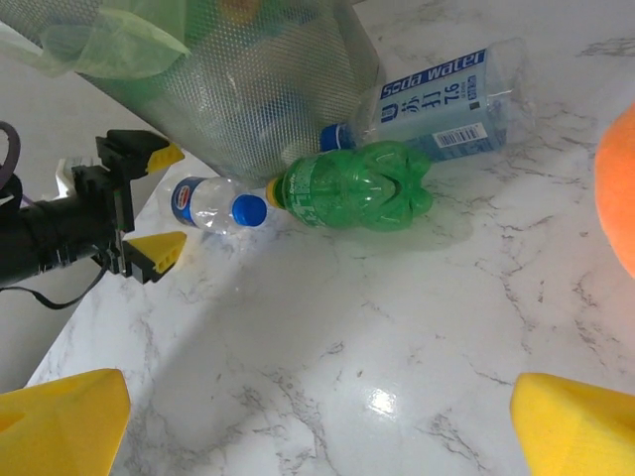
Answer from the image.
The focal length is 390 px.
> Which direction and how far sideways to align the fingertips with the blue label at [184, 190]? Report lengths in inches. Round it. Leave out the unit. Use signs: + is right.
-6
> how far r the fingers from the green bottle at [367, 187]
Report lengths in inches. Round it. Leave out the unit.
7
> From the hand camera, give the blue-labelled bottle at [466, 106]'s vertical offset from the gripper centerline. Report lengths in inches. Round it. Leave out the unit. Use signs: + is down.
-2
> Which way should the end effector shift to line up with the blue-labelled bottle at [466, 106], left or right?
right
> Along the direction of approach, how far does the blue cap at [250, 207] lie ahead of the tips? Report lengths in inches. Round it. Leave out the unit.
11
> How far should the end effector advance along its axis to be level with the blue-labelled bottle at [466, 106]? Report lengths in inches. Round it. Leave out the unit.
7
